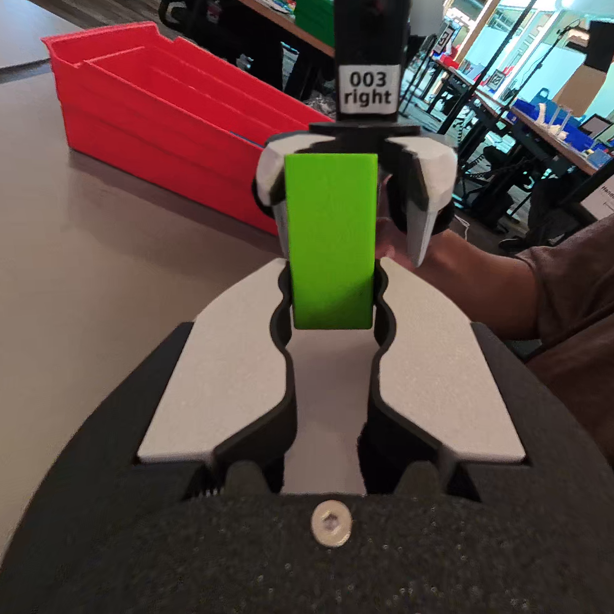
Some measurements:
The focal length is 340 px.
Prompt: Is point <309, 140> farther from the camera than point <599, 183>? Return a boolean.
Response: False

Prompt: distance camera point <14, 37>
Response: 48.3 cm

Prompt: What is the depth value of point <310, 253>?
Response: 11.2 cm

Prompt: How far does point <14, 288> lie from the point of view of this shot?
Response: 26.7 cm

